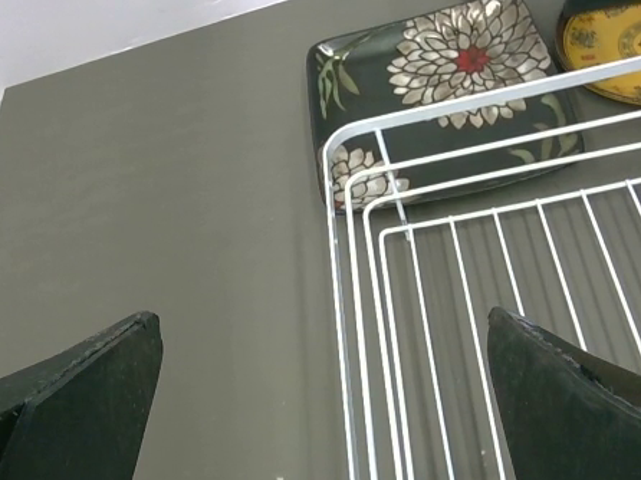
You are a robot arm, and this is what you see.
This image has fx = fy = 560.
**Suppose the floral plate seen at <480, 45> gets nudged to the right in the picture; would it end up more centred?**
No.

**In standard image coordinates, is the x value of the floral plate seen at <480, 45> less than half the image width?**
No.

